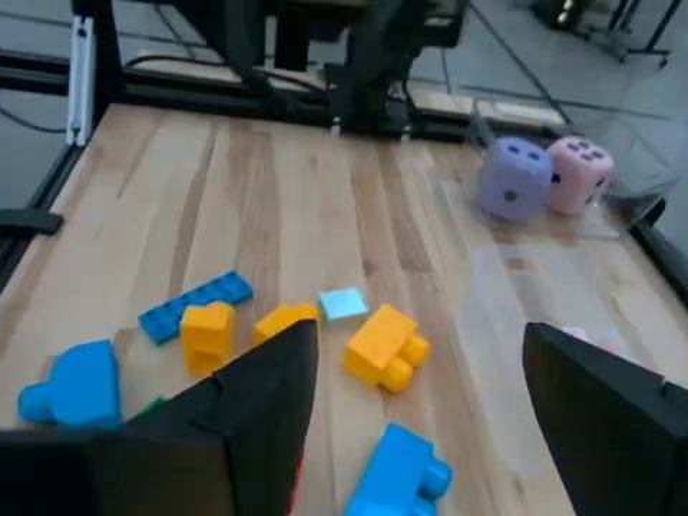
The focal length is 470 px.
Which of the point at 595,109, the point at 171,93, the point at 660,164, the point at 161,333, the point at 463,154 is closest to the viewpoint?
the point at 161,333

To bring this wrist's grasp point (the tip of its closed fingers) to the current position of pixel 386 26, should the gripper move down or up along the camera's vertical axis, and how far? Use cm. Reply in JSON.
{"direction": "up", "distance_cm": 15.2}

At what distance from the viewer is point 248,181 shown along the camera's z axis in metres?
0.580

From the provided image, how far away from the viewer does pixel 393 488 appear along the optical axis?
0.315 meters

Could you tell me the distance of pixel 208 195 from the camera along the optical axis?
0.550 m

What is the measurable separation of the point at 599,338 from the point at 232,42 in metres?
0.453

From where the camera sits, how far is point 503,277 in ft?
1.736

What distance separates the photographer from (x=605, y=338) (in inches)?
18.96

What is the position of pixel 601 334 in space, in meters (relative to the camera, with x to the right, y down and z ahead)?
(0.281, 0.084, 0.486)

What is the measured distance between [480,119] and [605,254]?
0.244 m

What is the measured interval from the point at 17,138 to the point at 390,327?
7.062 ft

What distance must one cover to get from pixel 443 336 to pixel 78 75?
1.717ft

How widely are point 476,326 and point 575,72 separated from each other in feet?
13.706

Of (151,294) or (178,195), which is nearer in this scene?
(151,294)

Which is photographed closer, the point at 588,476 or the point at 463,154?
the point at 588,476

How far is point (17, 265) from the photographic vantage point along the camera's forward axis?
436 mm

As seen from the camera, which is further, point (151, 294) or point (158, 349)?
point (151, 294)

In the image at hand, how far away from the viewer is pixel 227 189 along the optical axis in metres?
0.562

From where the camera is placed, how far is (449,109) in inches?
31.49

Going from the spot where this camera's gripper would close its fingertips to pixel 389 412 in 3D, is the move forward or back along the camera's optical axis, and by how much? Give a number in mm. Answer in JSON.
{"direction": "forward", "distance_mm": 279}

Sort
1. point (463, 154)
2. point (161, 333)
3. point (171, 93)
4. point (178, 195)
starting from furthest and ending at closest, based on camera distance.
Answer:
point (463, 154)
point (171, 93)
point (178, 195)
point (161, 333)

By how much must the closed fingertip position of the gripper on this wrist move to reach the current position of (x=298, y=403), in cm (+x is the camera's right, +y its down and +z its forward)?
(-2.7, 0.9, -1.8)

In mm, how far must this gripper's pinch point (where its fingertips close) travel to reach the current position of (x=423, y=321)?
363

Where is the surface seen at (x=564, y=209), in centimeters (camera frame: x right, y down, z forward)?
(30.8, -6.7, 62.9)

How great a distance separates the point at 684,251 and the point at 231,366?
2764mm

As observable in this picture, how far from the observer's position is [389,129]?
0.701m

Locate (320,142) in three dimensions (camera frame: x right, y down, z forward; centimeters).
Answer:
(-3.3, -16.6, 67.5)
